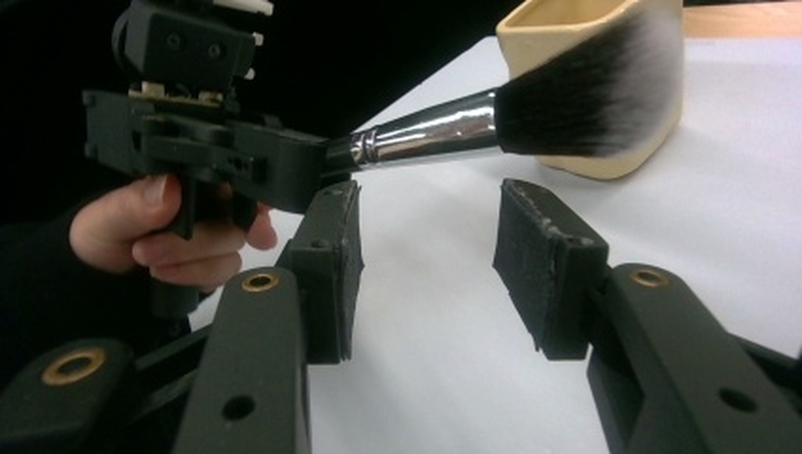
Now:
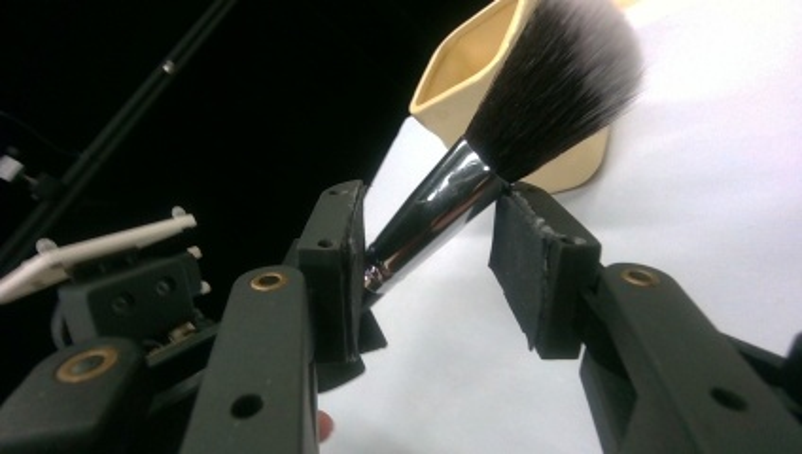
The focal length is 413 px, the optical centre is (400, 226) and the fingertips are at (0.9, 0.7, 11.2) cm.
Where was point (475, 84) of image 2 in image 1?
[570, 33]
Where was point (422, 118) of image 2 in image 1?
[504, 41]
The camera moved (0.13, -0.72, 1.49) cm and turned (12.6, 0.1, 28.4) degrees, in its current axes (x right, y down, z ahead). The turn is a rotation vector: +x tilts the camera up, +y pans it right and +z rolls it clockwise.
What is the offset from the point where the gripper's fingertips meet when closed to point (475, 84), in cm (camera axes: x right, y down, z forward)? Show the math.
In image 1: (570, 33)
Lens distortion: small
With the camera's turn undone = (570, 33) rotated by (-12.6, -0.1, -28.4) degrees = (473, 81)
Parallax in y = 81 - 84 = -3 px, too small to triangulate
Depth by eye: about 22.4 cm
Right of the camera = (x - centre x) * depth / focal length = (475 - 400) * 22.4 / 413 = 4.1 cm
Down from the camera = (y - centre y) * depth / focal length = (84 - 226) * 22.4 / 413 = -7.7 cm
Offset = (right, down, depth) - fingertips = (4.1, -7.7, 22.4) - (0.9, 0.7, 11.2) = (3.2, -8.4, 11.2) cm
Between the fingers? no
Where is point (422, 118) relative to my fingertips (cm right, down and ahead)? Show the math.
In image 1: (504, 41)
Lens distortion: small
With the camera's turn undone = (504, 41) rotated by (-12.6, -0.1, -28.4) degrees = (424, 114)
Parallax in y = 114 - 118 = -4 px, too small to triangulate
Depth by eye: about 26.4 cm
Right of the camera = (x - centre x) * depth / focal length = (422 - 400) * 26.4 / 413 = 1.4 cm
Down from the camera = (y - centre y) * depth / focal length = (118 - 226) * 26.4 / 413 = -6.9 cm
Offset = (right, down, depth) - fingertips = (1.4, -6.9, 26.4) - (0.9, 0.7, 11.2) = (0.5, -7.6, 15.2) cm
Between the fingers? no
